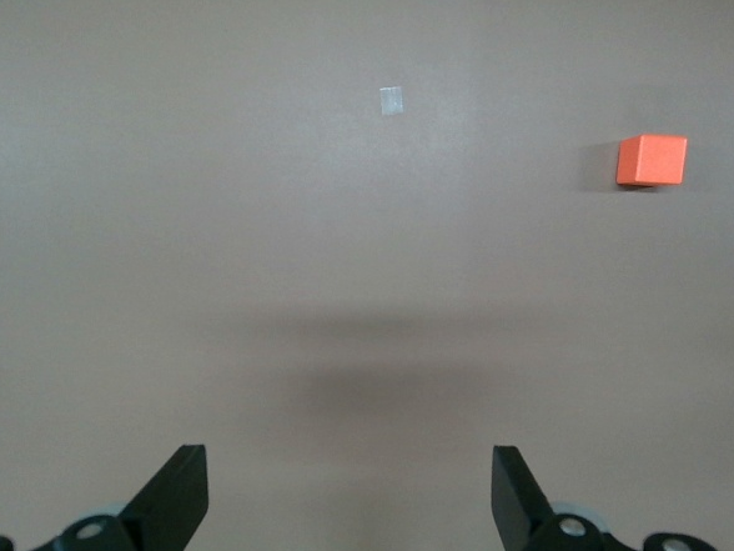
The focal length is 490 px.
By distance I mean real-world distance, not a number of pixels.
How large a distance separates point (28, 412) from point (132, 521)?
2.107 ft

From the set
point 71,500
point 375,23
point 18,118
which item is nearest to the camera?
point 375,23

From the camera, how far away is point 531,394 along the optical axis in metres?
0.581

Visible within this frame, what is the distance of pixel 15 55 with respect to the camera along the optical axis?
56.0 cm

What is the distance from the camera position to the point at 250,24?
1.770 ft

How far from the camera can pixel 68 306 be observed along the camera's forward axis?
23.60 inches

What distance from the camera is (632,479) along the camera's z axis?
1.933 feet

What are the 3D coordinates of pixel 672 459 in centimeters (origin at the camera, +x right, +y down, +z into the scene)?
(37.8, 22.7, 58.3)

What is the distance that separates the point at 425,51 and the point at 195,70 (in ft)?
0.853

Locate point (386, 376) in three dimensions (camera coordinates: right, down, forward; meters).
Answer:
(0.024, 0.123, 0.588)

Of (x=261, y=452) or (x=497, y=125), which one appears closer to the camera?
(x=497, y=125)

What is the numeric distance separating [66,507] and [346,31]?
68.9 centimetres

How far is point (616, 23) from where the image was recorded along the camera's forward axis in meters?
0.517

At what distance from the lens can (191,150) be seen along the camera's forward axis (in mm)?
563

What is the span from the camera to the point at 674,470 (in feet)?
1.918

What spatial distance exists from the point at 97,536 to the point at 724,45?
682 mm

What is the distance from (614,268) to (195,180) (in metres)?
0.500

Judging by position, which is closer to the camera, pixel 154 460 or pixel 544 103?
pixel 544 103

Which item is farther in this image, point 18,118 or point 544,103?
point 18,118

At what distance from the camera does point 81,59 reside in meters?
0.556

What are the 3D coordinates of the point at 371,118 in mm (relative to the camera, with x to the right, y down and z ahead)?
(5, -178, 546)

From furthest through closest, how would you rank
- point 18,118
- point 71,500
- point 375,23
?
1. point 71,500
2. point 18,118
3. point 375,23

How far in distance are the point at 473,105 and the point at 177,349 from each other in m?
0.454
